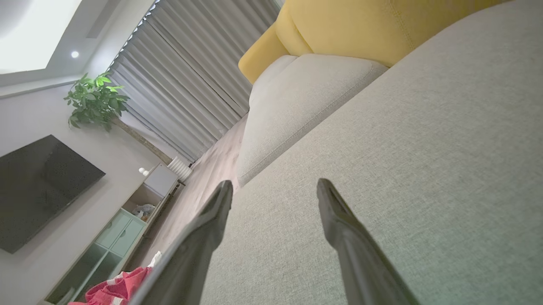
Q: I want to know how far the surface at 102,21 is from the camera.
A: 2.77m
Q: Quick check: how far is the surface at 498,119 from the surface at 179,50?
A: 3.90m
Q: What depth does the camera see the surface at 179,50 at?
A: 3.22m
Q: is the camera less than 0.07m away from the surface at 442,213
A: no
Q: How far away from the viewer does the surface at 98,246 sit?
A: 1.81m
